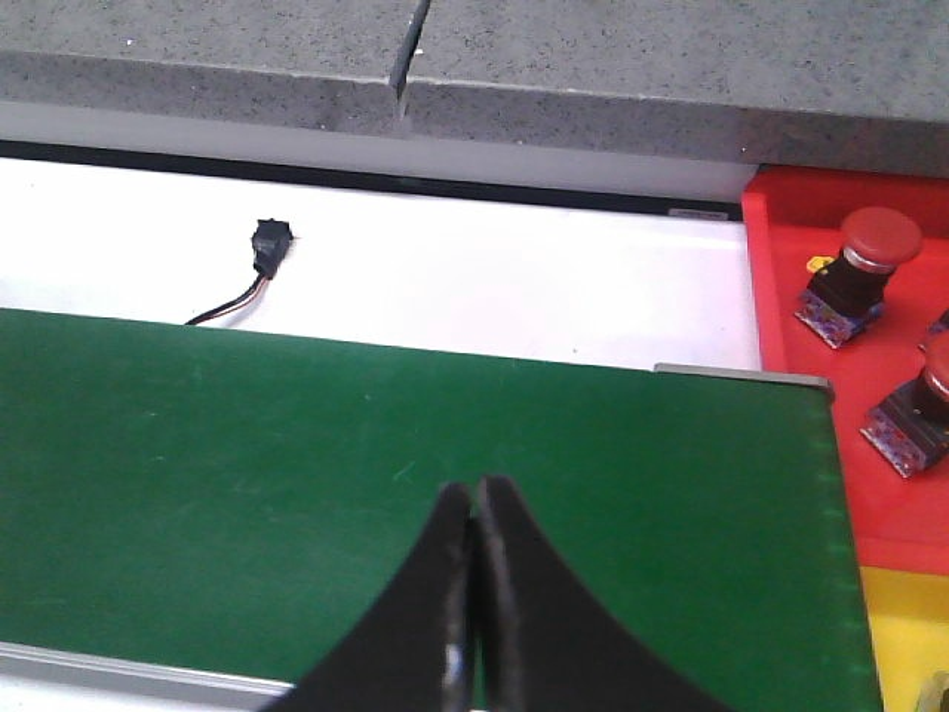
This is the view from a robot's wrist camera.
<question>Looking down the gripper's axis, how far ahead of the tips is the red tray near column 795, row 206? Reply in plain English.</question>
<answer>Along the tool axis, the red tray near column 795, row 206 sits beyond the tool tip by 14.3 inches.</answer>
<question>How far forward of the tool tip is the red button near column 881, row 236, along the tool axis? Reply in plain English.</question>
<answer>The approach depth from the fingertips to the red button near column 881, row 236 is about 10.3 inches.</answer>
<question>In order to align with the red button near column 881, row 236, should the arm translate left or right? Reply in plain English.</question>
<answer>To center on the red button near column 881, row 236, the arm must translate right.</answer>
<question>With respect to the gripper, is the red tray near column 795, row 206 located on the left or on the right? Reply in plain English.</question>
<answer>Compared with the jaws, the red tray near column 795, row 206 is off to the right.</answer>
